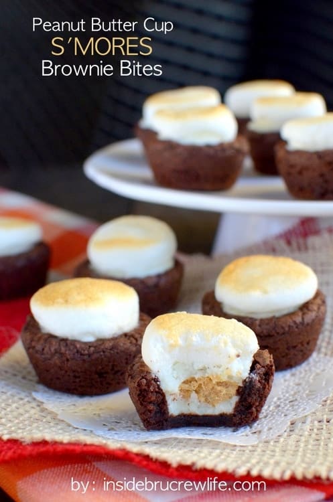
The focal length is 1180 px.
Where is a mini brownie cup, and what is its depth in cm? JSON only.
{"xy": [200, 373], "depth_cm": 37.9}
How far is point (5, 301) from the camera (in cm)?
52.1
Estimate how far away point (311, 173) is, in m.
0.461
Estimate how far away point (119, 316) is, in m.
0.417
